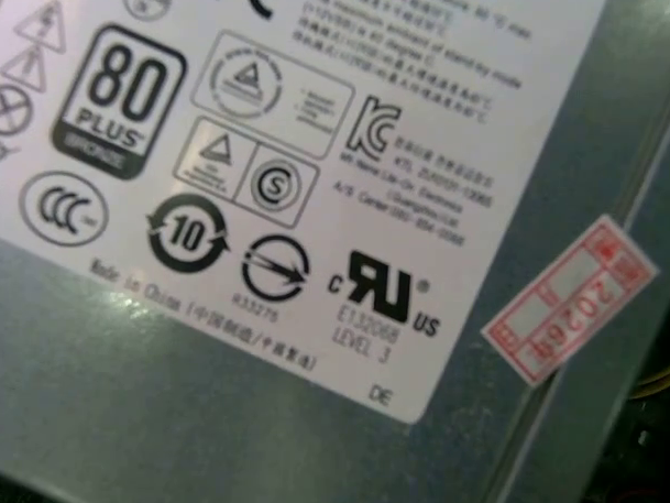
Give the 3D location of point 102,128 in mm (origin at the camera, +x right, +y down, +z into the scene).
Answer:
(-20, -11, 38)

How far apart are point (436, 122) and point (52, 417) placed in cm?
4.2

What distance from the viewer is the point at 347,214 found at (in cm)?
3.7

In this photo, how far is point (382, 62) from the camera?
0.123ft

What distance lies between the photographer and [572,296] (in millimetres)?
37

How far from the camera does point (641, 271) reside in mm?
37

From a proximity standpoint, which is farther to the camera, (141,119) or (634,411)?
(634,411)

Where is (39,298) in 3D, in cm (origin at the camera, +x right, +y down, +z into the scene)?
(-2.6, 0.4, 3.8)

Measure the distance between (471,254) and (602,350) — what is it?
0.046 ft

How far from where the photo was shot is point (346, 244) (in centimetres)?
3.7

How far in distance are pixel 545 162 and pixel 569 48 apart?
0.033ft

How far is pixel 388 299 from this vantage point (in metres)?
0.037

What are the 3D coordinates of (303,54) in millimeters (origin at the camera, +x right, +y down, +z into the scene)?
(-3, -17, 38)

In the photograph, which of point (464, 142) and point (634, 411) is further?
point (634, 411)

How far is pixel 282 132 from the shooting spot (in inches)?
1.48

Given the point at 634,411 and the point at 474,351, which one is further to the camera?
the point at 634,411

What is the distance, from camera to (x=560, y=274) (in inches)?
1.46

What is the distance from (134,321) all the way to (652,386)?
0.131m

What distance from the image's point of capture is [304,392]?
1.47 inches
